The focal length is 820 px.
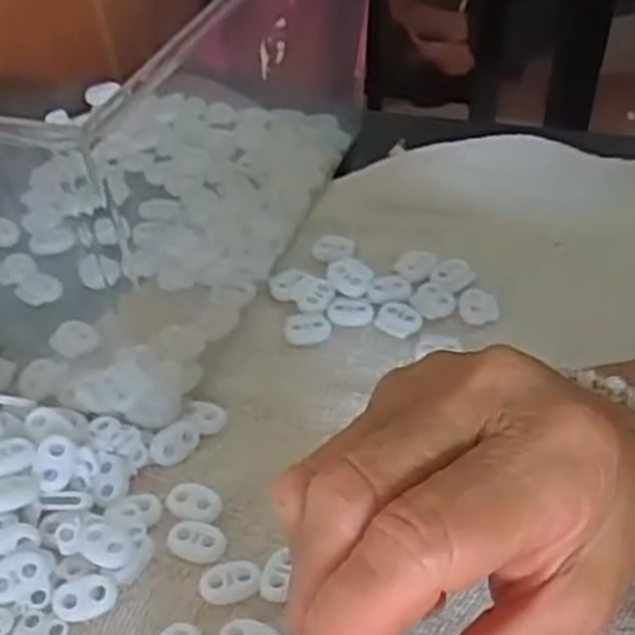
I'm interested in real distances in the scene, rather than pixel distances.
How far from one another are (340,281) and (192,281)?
73mm

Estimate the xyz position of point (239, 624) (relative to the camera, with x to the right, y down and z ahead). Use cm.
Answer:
(-2.7, 10.8, 28.1)

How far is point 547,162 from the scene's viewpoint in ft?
1.60

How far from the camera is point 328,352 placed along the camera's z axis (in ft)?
1.27

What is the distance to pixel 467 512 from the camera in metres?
0.15

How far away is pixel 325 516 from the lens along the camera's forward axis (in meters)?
0.17

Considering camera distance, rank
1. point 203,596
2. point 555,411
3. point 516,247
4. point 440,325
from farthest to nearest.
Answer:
point 516,247, point 440,325, point 203,596, point 555,411

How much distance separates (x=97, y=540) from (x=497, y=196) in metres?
0.29

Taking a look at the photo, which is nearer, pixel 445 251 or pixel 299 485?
pixel 299 485

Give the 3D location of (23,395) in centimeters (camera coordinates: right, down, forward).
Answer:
(-12.5, 3.5, 36.3)

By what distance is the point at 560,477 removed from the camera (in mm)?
164

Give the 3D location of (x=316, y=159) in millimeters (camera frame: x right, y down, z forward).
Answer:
(1, -88, 488)

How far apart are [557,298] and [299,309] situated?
13.0 centimetres

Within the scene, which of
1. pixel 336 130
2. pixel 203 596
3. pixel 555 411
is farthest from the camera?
pixel 336 130

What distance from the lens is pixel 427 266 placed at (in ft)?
1.39

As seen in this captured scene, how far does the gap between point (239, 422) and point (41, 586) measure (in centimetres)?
10.2

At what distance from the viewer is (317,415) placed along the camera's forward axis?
357mm

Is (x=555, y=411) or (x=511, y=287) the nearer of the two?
(x=555, y=411)

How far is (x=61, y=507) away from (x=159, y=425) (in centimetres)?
5.1

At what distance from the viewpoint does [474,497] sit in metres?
0.16

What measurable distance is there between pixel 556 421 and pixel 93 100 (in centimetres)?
45.3

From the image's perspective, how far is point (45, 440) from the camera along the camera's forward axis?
12.88 inches

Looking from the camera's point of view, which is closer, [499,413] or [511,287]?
[499,413]
